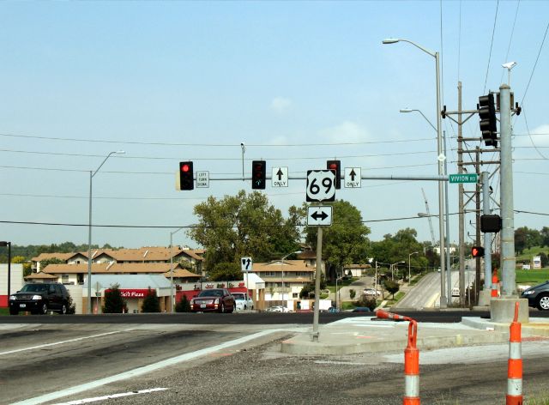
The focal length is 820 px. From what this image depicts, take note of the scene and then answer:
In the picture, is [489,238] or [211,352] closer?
[211,352]

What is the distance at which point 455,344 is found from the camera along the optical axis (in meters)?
16.5

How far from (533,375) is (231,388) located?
4217mm

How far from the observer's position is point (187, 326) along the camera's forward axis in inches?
901

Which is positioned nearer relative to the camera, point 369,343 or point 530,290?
point 369,343

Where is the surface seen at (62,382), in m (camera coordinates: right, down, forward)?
(-3.12, 2.64, 12.09)

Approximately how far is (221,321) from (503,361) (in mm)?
13445

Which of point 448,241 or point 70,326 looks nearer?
point 70,326

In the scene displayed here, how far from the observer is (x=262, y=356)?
49.1 ft

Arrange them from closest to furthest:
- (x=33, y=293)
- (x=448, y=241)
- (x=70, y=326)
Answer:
(x=70, y=326) < (x=33, y=293) < (x=448, y=241)

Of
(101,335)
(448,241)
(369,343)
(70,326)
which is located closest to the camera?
(369,343)

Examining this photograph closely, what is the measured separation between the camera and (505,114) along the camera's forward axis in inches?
744

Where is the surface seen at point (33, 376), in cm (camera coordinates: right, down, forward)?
(-378, 272, 1286)

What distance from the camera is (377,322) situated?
22.5m

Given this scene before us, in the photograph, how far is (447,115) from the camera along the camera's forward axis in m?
49.8

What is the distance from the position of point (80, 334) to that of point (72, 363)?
6419 millimetres

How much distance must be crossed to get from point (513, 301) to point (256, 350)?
6.37 metres

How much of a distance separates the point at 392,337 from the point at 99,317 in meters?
16.2

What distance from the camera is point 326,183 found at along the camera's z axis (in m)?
15.9

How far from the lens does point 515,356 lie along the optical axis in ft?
26.1

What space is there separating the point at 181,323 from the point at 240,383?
13.2 meters

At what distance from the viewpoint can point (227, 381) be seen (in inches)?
461

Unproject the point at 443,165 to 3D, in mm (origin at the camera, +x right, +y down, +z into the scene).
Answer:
(7648, -1693, 37281)
